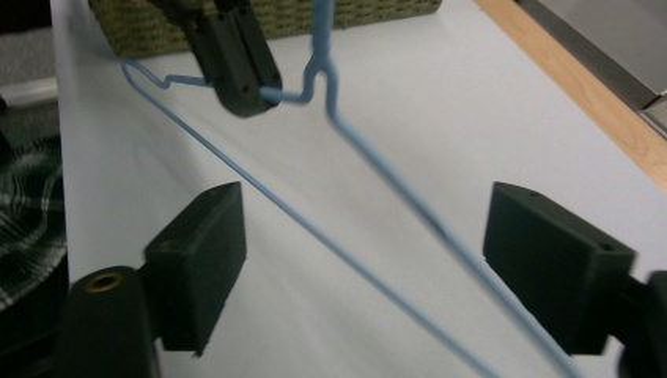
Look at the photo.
Query: Please estimate how far the point at [321, 336] lies from the point at [647, 181]. [centimetres] Number only.
Result: 34.5
Query: If you measured straight from the point at [250, 87] to the point at [510, 77] with a ruler, what would you get, in centimetres? Number only.
Result: 34.1
Query: Please determine how far apart the point at [463, 273] and the point at [66, 41] are. [centimetres] Number only.
Result: 40.1
Query: please estimate depth for the point at [66, 41]
[centimetres] Number only.
Result: 31.2
Query: Which sits in front relative to the camera, the point at [250, 87] or the point at [313, 214]?
Result: point at [250, 87]
